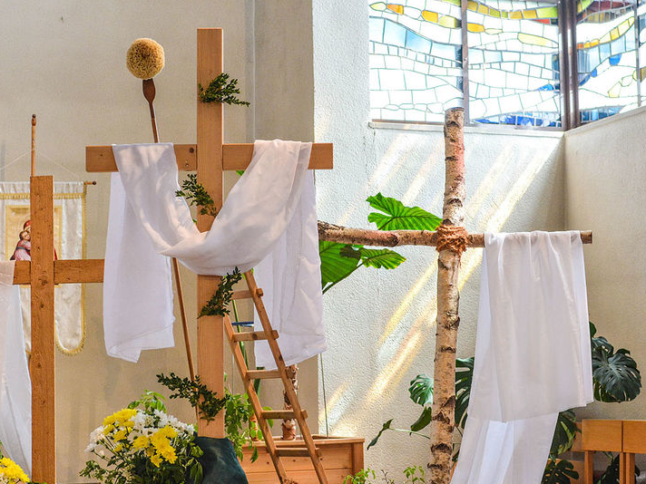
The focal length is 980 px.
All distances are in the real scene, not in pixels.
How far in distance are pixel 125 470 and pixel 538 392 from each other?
201 cm

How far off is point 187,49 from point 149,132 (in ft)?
2.17

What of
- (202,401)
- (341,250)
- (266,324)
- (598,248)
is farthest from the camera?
(598,248)

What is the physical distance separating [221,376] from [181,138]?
11.7ft

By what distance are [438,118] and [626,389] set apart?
7.41ft

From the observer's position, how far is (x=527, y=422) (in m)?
4.58

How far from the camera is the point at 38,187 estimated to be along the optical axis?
3917 millimetres

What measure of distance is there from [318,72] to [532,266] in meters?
2.31

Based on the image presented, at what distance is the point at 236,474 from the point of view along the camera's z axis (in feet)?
11.3

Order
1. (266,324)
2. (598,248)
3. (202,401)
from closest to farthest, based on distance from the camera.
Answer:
(202,401) → (266,324) → (598,248)

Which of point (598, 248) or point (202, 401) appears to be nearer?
point (202, 401)

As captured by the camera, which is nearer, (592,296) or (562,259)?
(562,259)

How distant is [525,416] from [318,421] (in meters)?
1.88

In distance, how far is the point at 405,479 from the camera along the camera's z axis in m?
6.19

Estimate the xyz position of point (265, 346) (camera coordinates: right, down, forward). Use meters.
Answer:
(-0.27, 0.49, 4.64)

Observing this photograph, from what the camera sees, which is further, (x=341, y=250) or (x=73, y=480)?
(x=73, y=480)

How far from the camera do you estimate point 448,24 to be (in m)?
6.81

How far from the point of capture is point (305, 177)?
382cm

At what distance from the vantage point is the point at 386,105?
6.60 metres

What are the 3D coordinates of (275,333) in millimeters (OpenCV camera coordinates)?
(-212, 411, 4386)

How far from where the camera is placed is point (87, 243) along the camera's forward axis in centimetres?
684

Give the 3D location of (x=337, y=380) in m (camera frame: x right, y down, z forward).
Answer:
(0.09, 0.86, 6.13)

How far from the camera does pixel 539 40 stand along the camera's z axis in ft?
23.0
